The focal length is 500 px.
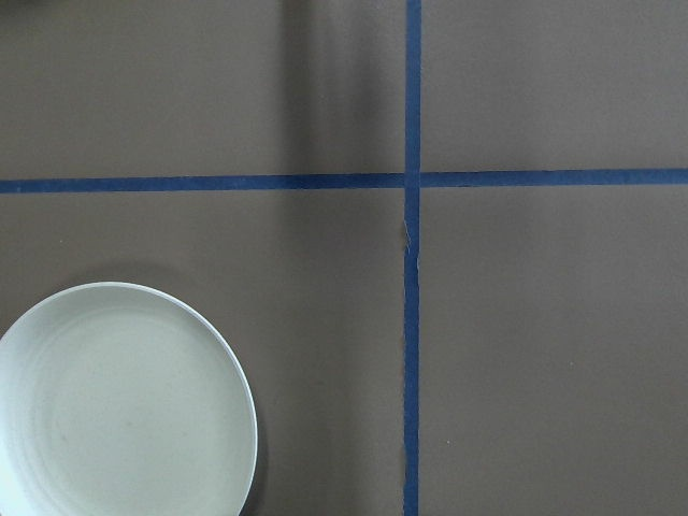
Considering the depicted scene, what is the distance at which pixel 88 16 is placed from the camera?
1.189 feet

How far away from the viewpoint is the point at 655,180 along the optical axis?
32.2 cm

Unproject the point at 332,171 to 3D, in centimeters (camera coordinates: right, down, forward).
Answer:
(-0.9, -5.9, 34.5)

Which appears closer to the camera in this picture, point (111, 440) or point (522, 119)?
point (522, 119)

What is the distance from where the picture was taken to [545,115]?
0.329m

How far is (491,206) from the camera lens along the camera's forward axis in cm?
33.3

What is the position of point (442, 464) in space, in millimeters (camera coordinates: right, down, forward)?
(66, 142, 337)

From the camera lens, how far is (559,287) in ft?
1.079

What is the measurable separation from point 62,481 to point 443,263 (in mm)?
319

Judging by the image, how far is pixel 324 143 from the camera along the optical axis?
345 millimetres

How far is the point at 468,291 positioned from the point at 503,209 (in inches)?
2.37

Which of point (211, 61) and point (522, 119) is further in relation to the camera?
point (211, 61)

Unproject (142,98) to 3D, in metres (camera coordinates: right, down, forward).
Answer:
(-0.146, -0.114, 0.359)

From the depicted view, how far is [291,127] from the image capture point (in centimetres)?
34.7

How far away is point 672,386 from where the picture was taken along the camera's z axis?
1.056 ft

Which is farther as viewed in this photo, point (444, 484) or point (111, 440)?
point (111, 440)

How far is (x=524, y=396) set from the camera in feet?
1.088

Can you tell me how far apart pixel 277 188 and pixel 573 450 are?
0.266 m

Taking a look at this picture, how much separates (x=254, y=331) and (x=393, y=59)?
0.212m

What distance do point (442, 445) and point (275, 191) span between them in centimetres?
20.8

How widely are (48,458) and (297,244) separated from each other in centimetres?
24.4
